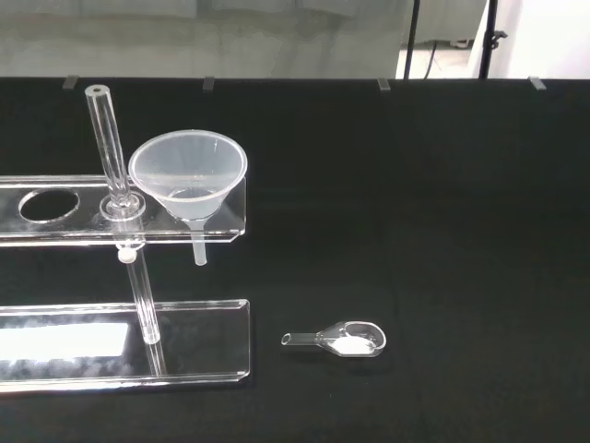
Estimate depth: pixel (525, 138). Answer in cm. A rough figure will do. 90
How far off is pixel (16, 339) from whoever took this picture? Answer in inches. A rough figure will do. 23
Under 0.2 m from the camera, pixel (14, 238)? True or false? False.
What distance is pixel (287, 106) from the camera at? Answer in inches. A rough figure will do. 37
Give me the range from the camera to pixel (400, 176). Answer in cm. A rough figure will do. 81
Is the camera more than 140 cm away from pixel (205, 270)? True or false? False.
